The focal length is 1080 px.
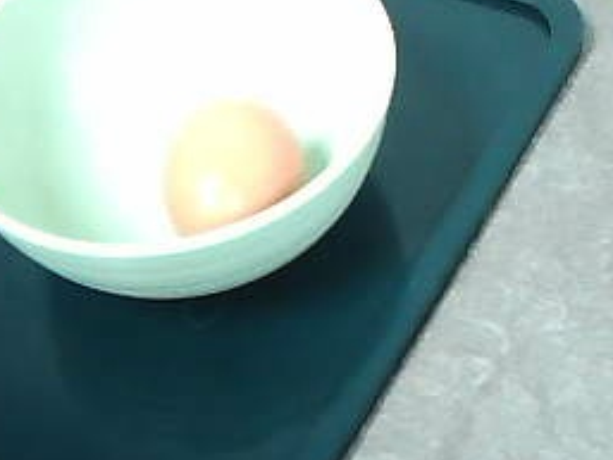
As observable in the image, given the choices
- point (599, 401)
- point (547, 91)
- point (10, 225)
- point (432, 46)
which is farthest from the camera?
point (432, 46)

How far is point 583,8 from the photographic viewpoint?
1.321 ft

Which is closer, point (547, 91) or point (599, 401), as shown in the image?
point (599, 401)

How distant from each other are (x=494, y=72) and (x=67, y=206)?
0.15 metres

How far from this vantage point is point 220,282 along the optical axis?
0.30 m

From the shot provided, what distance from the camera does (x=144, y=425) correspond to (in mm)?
312

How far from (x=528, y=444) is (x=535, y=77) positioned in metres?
0.14

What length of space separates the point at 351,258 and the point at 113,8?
0.11 m

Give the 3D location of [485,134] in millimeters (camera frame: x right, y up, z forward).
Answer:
(61, 32, 365)

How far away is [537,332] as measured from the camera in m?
0.32

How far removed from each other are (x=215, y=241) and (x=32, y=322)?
0.09 m

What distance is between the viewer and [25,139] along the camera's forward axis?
0.34 m

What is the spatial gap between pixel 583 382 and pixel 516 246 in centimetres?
5.2

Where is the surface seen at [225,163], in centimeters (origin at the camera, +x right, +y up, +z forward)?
(-2.5, 2.0, 33.1)

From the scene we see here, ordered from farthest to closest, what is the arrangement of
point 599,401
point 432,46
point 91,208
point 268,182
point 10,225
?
point 432,46, point 91,208, point 268,182, point 599,401, point 10,225

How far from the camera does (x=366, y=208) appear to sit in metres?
0.35

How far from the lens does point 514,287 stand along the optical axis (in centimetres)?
33.1

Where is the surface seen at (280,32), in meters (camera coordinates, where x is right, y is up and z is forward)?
(-0.008, 0.064, 0.352)

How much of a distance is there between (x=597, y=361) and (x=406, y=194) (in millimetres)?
83

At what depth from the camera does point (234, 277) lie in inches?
11.76

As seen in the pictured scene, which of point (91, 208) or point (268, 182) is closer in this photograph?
point (268, 182)

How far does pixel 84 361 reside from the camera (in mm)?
328

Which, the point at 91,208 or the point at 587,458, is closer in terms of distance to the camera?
the point at 587,458
